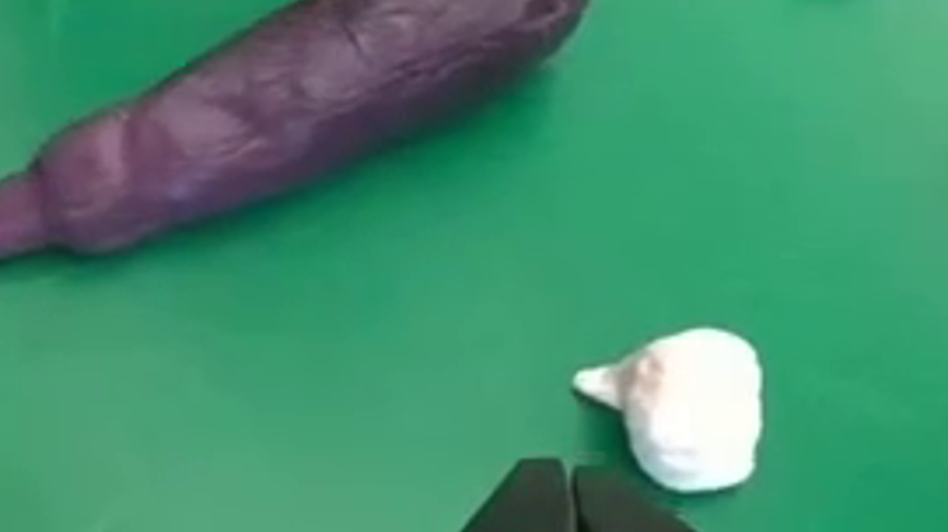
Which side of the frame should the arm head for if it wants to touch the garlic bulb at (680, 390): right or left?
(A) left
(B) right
(B)
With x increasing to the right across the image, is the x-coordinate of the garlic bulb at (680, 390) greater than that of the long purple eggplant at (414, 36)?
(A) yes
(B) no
(A)
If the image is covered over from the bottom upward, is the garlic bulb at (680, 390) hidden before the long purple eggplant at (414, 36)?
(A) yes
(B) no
(A)
